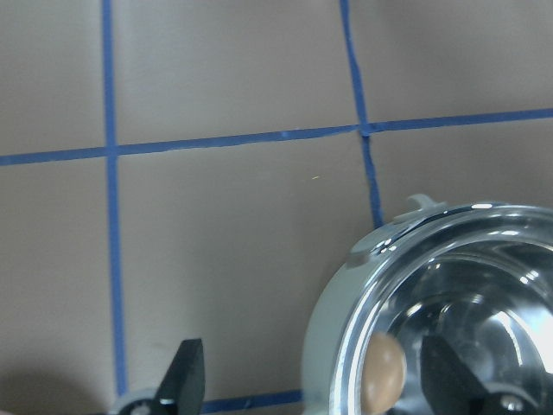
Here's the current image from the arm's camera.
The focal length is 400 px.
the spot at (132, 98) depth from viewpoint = 39.6 cm
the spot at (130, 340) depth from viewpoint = 35.4 cm
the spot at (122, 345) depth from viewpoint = 35.3 cm
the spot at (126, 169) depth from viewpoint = 38.2 cm
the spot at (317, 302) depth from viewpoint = 36.6 cm
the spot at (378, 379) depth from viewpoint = 29.2 cm
